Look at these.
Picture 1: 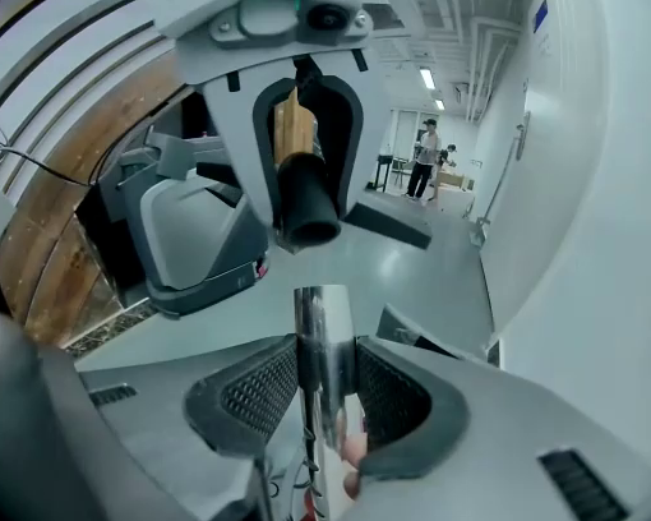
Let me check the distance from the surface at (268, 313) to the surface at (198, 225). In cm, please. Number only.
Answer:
51.4
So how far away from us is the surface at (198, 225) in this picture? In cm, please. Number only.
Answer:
68.6
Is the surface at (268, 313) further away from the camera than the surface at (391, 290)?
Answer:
Nope
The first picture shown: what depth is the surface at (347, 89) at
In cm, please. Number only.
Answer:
8.5
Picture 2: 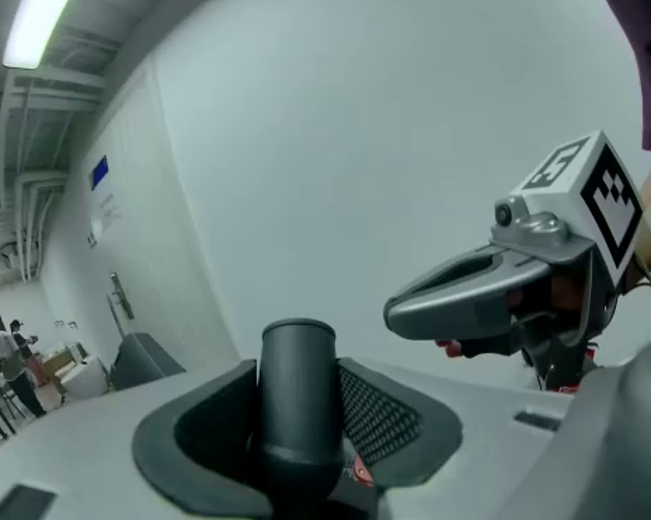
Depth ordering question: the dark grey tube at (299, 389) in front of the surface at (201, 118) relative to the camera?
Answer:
Yep
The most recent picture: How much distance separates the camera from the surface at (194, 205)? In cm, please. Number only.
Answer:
77.7
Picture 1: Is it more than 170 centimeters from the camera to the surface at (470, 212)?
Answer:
Yep
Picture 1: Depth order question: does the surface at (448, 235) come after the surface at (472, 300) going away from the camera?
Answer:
Yep
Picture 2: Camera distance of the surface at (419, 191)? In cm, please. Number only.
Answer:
60.1
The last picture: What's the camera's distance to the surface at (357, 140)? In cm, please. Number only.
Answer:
60.0
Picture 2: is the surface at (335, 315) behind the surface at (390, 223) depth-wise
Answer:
Yep
